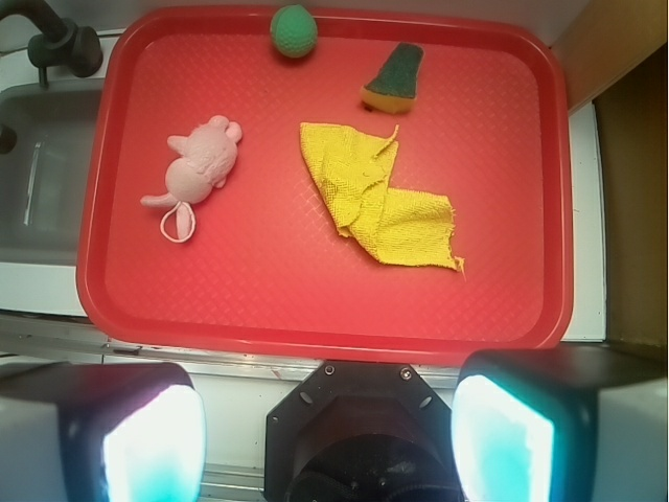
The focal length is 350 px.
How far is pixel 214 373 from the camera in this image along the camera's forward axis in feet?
0.99

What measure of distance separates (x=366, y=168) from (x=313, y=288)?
0.12 metres

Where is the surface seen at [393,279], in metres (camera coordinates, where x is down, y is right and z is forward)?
(0.021, 0.067, 0.306)

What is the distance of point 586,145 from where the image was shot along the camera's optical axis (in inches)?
12.74

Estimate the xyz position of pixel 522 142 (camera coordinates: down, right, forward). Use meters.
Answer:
(-0.108, 0.194, 0.318)

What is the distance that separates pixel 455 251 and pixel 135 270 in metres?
0.29

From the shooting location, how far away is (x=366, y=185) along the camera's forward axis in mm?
299

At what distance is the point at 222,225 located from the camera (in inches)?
12.24

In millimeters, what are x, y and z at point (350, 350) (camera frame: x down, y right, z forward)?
(78, 27, 282)

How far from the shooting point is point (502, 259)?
1.007 ft

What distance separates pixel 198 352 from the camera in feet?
1.00

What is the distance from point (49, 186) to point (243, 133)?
20.5 centimetres

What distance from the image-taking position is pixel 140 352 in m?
0.31

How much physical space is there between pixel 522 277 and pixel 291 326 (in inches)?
8.39

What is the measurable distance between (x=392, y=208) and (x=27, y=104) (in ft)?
1.30

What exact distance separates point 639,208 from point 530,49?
7.06 inches

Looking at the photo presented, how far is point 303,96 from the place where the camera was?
32.2cm

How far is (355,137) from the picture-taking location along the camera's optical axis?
30.9 centimetres
